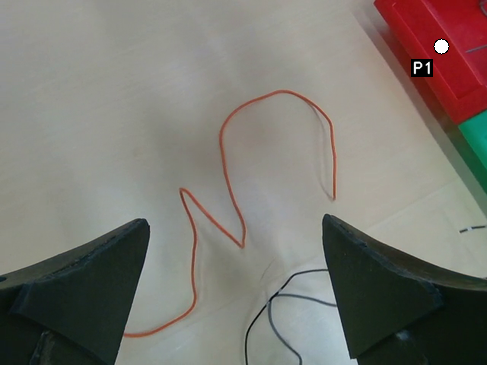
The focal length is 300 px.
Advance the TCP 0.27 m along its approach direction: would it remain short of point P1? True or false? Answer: False.
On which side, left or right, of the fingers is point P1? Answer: Right.
